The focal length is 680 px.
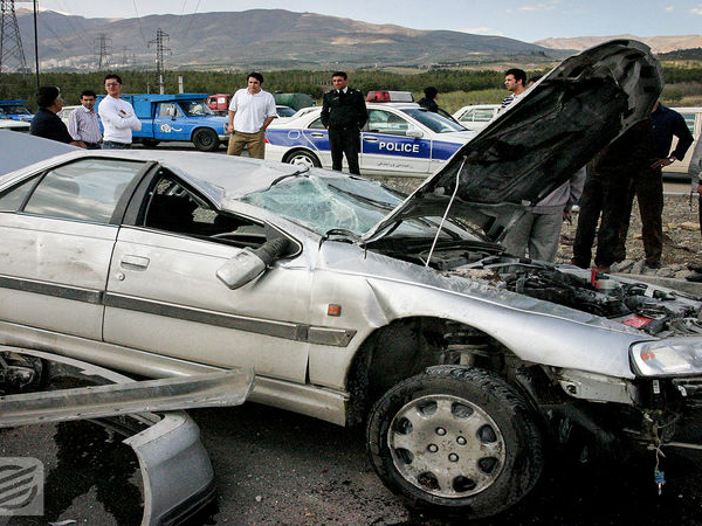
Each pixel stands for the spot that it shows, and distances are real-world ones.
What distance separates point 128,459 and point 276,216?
1.36 metres

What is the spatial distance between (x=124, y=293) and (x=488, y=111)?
15.6 metres

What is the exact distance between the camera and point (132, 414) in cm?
290

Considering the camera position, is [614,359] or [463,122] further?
[463,122]

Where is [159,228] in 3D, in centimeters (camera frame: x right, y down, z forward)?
(-99, -18, 349)

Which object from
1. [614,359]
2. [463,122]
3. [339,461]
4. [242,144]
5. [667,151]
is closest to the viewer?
[614,359]

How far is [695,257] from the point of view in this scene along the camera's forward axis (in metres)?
7.31

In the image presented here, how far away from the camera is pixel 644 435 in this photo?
2670mm

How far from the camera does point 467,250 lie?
3712 mm

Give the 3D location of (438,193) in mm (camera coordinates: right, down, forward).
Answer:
(414, -332, 3287)

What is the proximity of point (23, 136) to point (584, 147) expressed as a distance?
4074mm

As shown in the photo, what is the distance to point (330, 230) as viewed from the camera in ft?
10.9

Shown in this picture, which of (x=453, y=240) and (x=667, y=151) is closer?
(x=453, y=240)

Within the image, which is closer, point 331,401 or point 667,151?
point 331,401

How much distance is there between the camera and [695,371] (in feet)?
8.29

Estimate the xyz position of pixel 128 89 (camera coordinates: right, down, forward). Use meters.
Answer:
(-22.83, -17.80, 68.62)

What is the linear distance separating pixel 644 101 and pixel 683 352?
1.53m

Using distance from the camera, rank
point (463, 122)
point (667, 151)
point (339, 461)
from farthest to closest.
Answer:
point (463, 122) > point (667, 151) > point (339, 461)

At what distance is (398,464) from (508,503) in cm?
45

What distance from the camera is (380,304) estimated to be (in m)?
2.91

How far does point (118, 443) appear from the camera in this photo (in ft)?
10.8

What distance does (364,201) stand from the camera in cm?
392

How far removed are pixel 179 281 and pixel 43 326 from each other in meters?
0.95
